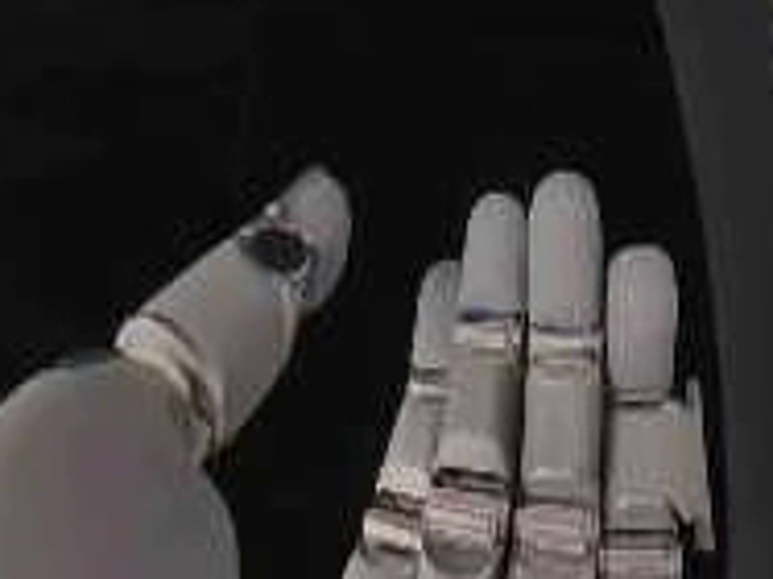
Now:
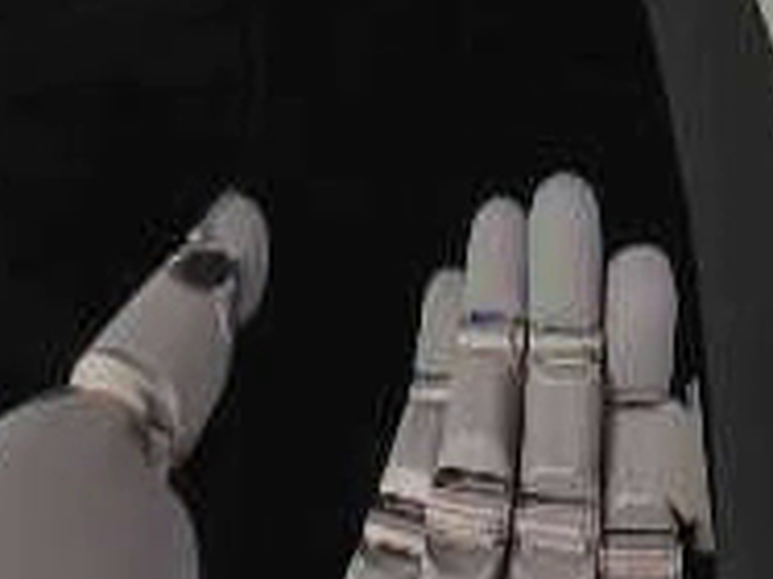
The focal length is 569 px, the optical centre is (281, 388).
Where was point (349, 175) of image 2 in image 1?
[346, 150]
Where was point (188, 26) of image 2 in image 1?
[178, 5]
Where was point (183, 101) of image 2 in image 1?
[176, 81]
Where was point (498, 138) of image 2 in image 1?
[498, 107]
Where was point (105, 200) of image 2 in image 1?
[98, 185]
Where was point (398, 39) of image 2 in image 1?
[394, 9]
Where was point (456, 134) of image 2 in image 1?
[455, 104]
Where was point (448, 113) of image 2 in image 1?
[446, 83]
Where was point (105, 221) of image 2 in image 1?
[99, 206]
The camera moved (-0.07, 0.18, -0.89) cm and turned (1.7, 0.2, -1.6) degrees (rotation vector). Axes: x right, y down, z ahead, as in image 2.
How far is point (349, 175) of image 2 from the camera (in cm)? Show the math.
Same point in image 1: (346, 150)
Lens distortion: too large to triangulate
Estimated depth ≈ 47.8 cm
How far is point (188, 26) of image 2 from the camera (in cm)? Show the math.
Same point in image 1: (178, 5)
Lens distortion: too large to triangulate
Estimated depth ≈ 58.8 cm
